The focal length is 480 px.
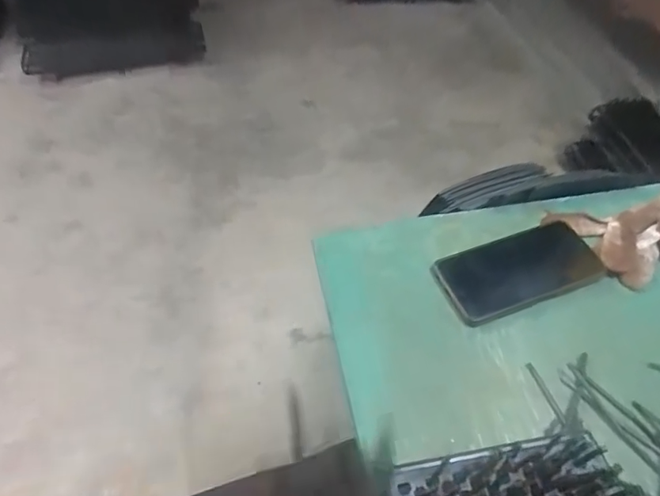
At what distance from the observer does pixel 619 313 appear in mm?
460

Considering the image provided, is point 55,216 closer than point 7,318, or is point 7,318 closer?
point 7,318

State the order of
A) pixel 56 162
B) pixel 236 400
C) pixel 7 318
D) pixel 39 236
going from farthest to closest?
1. pixel 56 162
2. pixel 39 236
3. pixel 7 318
4. pixel 236 400

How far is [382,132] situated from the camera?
1487 mm

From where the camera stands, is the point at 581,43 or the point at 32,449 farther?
the point at 581,43

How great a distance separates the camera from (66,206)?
144.6 cm

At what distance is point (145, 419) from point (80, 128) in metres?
0.931

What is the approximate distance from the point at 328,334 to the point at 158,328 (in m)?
0.443

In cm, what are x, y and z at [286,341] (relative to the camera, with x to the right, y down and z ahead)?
(-10.1, 21.5, 110.4)

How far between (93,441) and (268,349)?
44.3cm

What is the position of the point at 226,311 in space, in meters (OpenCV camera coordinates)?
(-0.254, 0.156, 1.184)

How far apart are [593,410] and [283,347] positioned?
0.773 m

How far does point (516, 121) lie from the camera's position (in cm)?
150.8

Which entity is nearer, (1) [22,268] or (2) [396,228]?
(2) [396,228]

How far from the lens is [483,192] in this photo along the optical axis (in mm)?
556

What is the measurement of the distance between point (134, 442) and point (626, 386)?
979 mm

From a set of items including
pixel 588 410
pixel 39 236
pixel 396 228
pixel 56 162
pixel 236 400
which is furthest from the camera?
pixel 56 162

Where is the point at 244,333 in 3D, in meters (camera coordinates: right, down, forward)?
(-0.202, 0.202, 1.134)

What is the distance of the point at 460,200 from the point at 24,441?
3.716 ft

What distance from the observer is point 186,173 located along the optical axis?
1.455 m

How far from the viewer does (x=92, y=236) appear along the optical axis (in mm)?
1411

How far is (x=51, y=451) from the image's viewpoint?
1.087 m

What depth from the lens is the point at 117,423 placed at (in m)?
1.101
